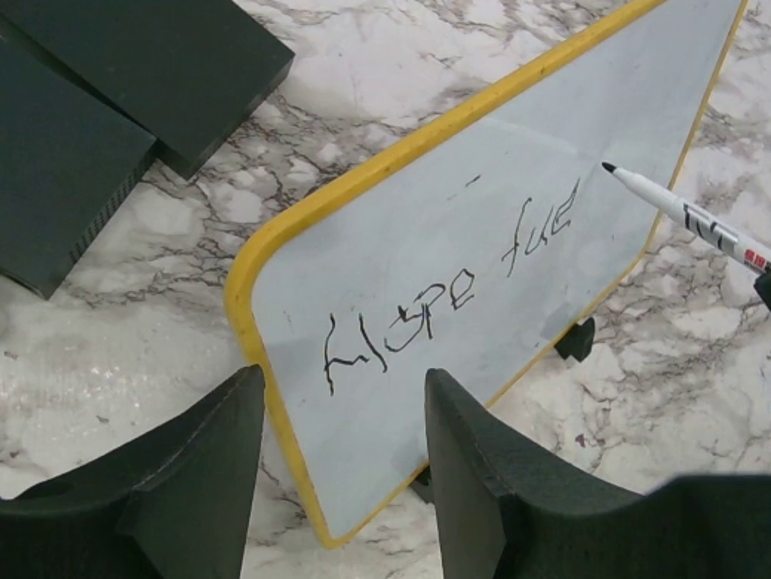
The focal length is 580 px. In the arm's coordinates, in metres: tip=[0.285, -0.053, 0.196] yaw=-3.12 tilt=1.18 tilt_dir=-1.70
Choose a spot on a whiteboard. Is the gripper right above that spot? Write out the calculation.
Whiteboard: at (458, 250)
Spot straight below the gripper: (299, 403)
Offset right in the picture ≈ 0.054 m
Offset up in the picture ≈ 0.057 m
Picture right, in the arm's axes = (cos(yaw), sin(yaw)) = (cos(-3.12), sin(-3.12)) = (-1.000, -0.022)
Picture up, in the arm's axes = (-sin(yaw), cos(yaw)) = (0.022, -1.000)
Move = offset right × picture right + offset up × picture up = 0.054 × (-1.000, -0.022) + 0.057 × (0.022, -1.000) = (-0.053, -0.058) m
Goal = tip + move = (0.285, -0.053) + (-0.053, -0.058) = (0.232, -0.111) m
Length of the move = √((-0.053)² + (-0.058)²) = 0.079 m
Lined up (within 0.02 m)? 0.079 ≥ 0.02, so no
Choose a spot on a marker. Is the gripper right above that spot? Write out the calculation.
Marker: at (755, 256)
Spot straight below the gripper: (299, 403)
Offset right in the picture ≈ 0.170 m
Offset up in the picture ≈ 0.059 m
Picture right, in the arm's axes = (cos(yaw), sin(yaw)) = (cos(-3.12), sin(-3.12)) = (-1.000, -0.022)
Picture up, in the arm's axes = (-sin(yaw), cos(yaw)) = (0.022, -1.000)
Move = offset right × picture right + offset up × picture up = 0.170 × (-1.000, -0.022) + 0.059 × (0.022, -1.000) = (-0.169, -0.063) m
Goal = tip + move = (0.285, -0.053) + (-0.169, -0.063) = (0.116, -0.116) m
Length of the move = √((-0.169)² + (-0.063)²) = 0.180 m
Lined up (within 0.02 m)? 0.180 ≥ 0.02, so no
